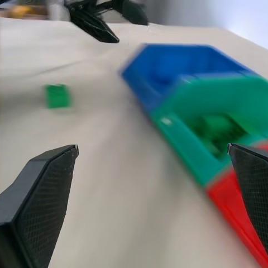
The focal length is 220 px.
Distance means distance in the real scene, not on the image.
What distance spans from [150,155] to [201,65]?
23.7 cm

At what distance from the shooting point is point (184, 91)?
10.79 inches

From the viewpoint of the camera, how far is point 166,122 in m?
0.29

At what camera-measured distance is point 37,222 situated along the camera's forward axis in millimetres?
64

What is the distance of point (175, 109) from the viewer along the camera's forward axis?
28.6 cm

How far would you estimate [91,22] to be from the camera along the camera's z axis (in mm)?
306

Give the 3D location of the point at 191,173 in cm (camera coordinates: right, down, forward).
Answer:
(6.6, 4.6, 24.9)

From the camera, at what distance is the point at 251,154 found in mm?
83

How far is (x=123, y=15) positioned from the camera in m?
0.31

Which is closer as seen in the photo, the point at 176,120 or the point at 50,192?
the point at 50,192

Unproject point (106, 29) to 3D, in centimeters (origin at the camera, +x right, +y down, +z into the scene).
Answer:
(-3.7, -14.5, 30.7)

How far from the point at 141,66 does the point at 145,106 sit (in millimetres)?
90

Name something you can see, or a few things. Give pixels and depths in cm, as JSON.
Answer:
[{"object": "green block", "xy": [57, 96], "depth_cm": 31.7}]

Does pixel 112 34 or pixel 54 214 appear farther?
pixel 112 34

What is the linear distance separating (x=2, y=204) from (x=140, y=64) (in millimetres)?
333

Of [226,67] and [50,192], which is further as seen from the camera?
[226,67]

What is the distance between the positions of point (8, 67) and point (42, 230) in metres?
0.42

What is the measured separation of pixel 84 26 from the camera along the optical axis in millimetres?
311
